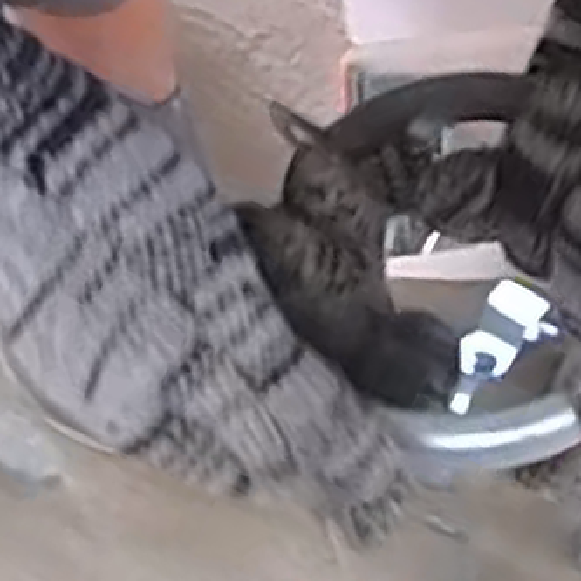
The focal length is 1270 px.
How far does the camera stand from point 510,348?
58.2 cm

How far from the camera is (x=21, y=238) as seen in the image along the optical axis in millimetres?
267

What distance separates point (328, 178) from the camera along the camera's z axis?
31.2 cm

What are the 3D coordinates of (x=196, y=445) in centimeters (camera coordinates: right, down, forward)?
(-2.2, 3.6, 29.3)

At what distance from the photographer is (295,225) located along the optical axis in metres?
0.305

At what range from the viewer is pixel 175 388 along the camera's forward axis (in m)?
0.270

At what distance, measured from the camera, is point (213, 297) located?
0.266m

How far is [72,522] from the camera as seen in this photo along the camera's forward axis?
564mm

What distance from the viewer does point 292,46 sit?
63.2cm

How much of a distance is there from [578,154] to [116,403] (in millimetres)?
120

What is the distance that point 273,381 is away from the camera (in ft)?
0.888

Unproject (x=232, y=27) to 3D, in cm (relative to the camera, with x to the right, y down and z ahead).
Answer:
(-2.9, -13.2, 63.3)

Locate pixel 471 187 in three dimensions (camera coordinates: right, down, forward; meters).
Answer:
(0.043, -0.025, 0.310)
